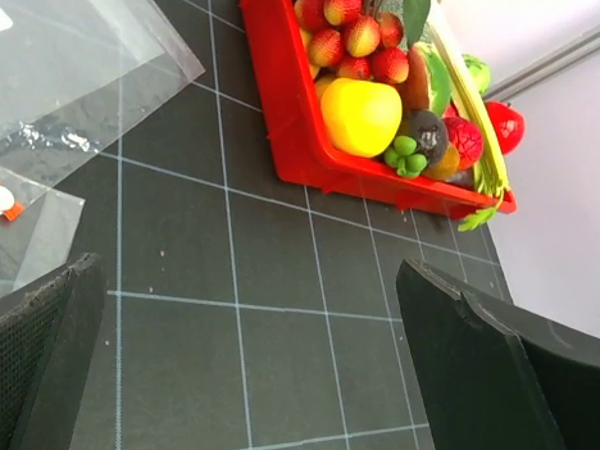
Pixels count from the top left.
Operator: Of the surface at (504,354) and the surface at (431,262), which sits deeper in the scene?
Robot: surface at (431,262)
Operator: Of the surface at (110,87) and the surface at (458,94), which sits deeper in the scene?
Robot: surface at (458,94)
Operator: Of the surface at (301,354) and the surface at (533,298), which sits deeper in the scene?
Robot: surface at (533,298)
